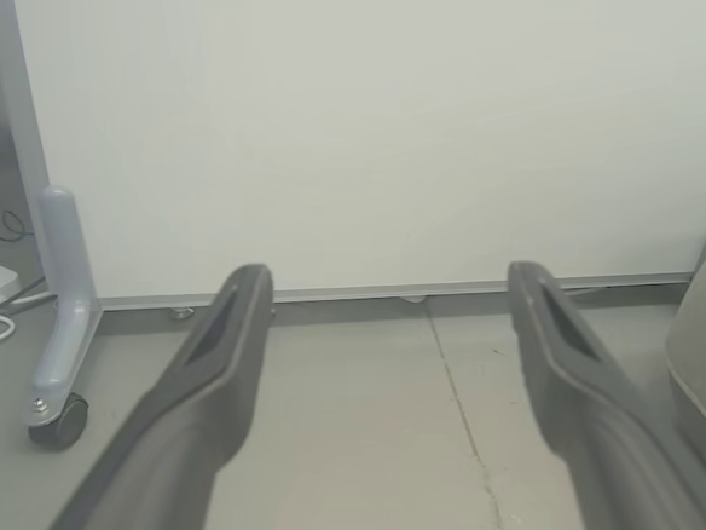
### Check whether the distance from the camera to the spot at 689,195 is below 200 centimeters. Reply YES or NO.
YES

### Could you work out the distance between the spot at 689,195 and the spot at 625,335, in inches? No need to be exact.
It's about 9 inches.

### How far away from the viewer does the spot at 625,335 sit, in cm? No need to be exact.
Its depth is about 91 centimeters.

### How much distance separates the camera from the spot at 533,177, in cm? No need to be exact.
Maybe 79 centimeters.

